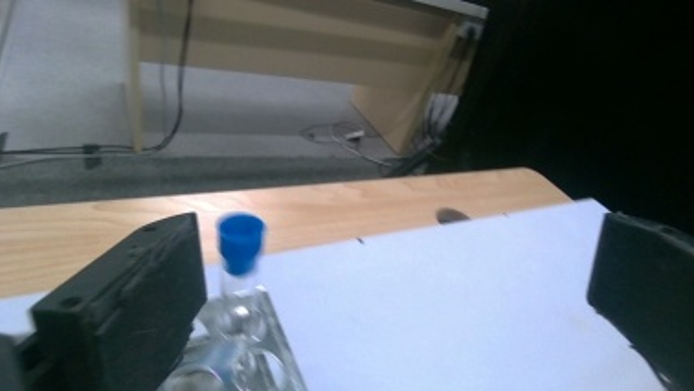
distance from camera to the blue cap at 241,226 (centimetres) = 14.3
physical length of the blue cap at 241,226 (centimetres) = 2.2
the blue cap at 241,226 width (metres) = 0.015
